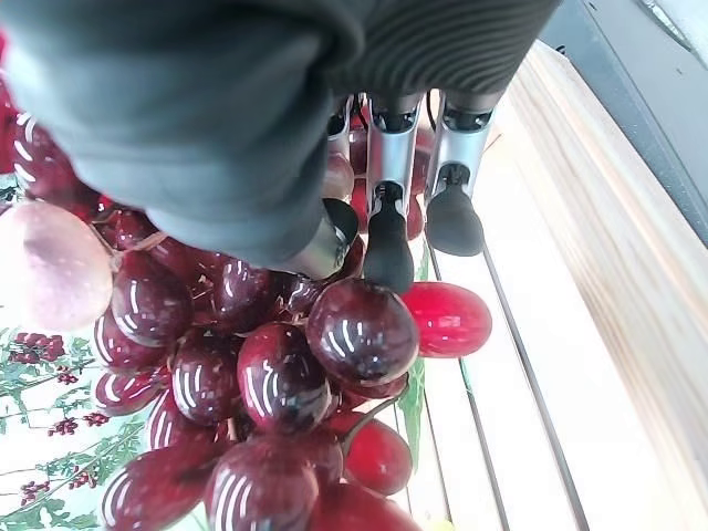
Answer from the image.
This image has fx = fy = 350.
From the camera, how far is the point at (x=103, y=298)? [centimeters]
Approx. 9.7 cm
From the camera, how far is the point at (x=276, y=388)? [centimeters]
Approx. 8.4 cm
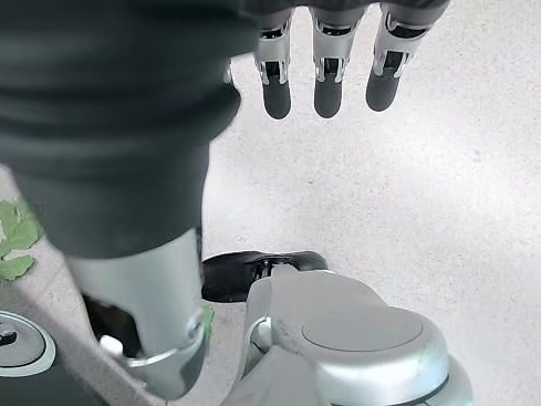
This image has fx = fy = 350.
From the camera, how far is the point at (x=304, y=69)? [centimeters]
Approx. 56.9 cm
From the camera, how far is the point at (x=424, y=25)? [centimeters]
Approx. 12.2 cm
